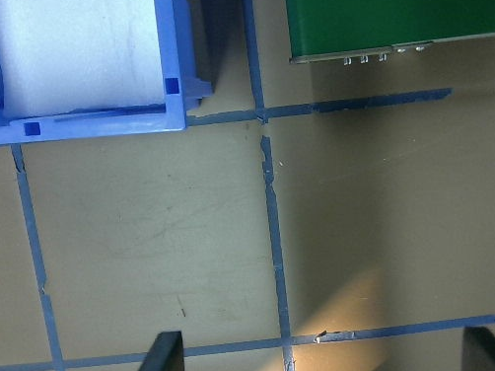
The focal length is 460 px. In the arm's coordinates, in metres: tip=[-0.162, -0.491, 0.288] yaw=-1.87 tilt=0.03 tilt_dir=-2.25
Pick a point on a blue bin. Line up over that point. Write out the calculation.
Blue bin: at (71, 122)
Going straight down, the gripper lands at: (291, 197)
Offset right in the picture ≈ -0.146 m
Offset up in the picture ≈ 0.079 m
Picture right, in the arm's axes = (cos(yaw), sin(yaw)) = (cos(-1.87), sin(-1.87)) = (-0.295, -0.956)
Picture up, in the arm's axes = (-sin(yaw), cos(yaw)) = (0.956, -0.295)
Move = offset right · picture right + offset up · picture up = -0.146 · (-0.295, -0.956) + 0.079 · (0.956, -0.295) = (0.119, 0.116) m
New position = tip + move = (-0.162, -0.491) + (0.119, 0.116) = (-0.043, -0.375) m
Length of the move = √(0.119² + 0.116²) = 0.166 m
Lined up to begin with (within 0.02 m)? 0.166 ≥ 0.02, so no
